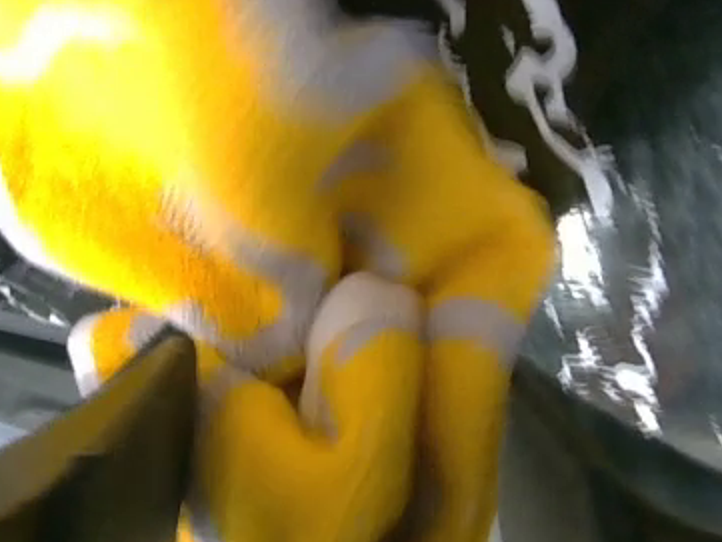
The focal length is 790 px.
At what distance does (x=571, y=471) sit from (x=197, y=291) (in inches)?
2.56

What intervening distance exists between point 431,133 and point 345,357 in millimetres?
34

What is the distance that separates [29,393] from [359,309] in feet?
1.150

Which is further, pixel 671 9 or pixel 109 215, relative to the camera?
pixel 109 215

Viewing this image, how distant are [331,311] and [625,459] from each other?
47mm

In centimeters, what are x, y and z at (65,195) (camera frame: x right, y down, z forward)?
(-5.2, -1.3, 13.6)

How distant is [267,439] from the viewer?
0.394ft

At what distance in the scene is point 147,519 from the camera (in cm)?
11.2

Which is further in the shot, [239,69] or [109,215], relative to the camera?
[109,215]

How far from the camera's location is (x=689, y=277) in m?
0.135

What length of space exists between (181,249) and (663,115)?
0.075 metres

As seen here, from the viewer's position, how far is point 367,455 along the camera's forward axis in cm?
11.2

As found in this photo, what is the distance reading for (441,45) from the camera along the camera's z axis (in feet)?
0.371

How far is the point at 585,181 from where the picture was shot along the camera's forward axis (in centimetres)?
12.5

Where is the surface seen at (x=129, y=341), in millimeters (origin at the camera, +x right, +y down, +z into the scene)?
(-43, 13, 144)

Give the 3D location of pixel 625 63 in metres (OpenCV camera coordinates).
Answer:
(0.035, -0.028, 0.104)

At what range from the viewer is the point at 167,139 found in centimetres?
11.2

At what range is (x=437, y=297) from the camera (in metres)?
0.118

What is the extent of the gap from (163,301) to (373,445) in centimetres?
4.6

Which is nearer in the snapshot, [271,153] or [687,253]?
[271,153]

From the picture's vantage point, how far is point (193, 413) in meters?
0.135
